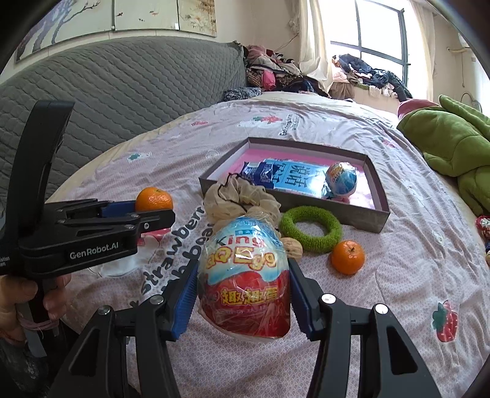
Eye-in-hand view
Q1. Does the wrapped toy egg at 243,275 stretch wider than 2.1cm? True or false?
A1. True

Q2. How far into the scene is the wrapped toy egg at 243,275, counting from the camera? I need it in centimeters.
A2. 8.4cm

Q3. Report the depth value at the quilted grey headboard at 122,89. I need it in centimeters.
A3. 56.3cm

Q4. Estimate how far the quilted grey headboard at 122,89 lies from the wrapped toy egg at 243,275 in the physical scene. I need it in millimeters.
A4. 920mm

